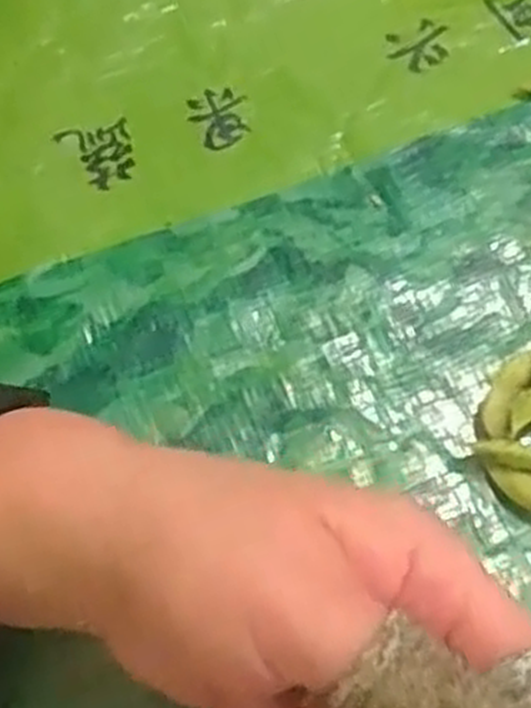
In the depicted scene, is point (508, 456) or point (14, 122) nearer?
point (508, 456)

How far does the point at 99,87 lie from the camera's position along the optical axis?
399 mm

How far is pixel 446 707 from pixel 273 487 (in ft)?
0.199

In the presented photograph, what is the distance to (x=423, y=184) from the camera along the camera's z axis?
376 millimetres

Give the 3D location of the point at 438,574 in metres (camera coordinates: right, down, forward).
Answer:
(0.039, 0.050, 0.227)

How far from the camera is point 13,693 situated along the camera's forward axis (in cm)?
29.7

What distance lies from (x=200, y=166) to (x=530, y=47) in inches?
5.96

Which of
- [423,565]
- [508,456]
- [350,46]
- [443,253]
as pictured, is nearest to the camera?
[423,565]

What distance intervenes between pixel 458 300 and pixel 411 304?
0.017 metres

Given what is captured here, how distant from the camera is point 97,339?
34.6 cm

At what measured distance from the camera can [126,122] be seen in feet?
1.294

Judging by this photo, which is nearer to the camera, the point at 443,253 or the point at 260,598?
the point at 260,598

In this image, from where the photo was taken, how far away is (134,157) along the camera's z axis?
0.388 meters

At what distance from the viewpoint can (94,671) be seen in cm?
29.8

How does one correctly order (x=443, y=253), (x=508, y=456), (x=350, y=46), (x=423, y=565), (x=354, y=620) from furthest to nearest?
1. (x=350, y=46)
2. (x=443, y=253)
3. (x=508, y=456)
4. (x=423, y=565)
5. (x=354, y=620)

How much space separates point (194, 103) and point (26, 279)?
0.105 metres

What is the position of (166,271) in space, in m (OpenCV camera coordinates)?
(-0.037, -0.031, 0.359)

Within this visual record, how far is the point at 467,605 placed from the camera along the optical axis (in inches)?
8.87

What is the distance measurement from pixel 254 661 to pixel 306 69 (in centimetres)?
26.5

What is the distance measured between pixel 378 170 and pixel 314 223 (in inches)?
1.42

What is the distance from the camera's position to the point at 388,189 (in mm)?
376

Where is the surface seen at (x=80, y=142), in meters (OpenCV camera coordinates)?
(-0.076, -0.087, 0.389)

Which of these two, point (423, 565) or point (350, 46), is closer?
point (423, 565)
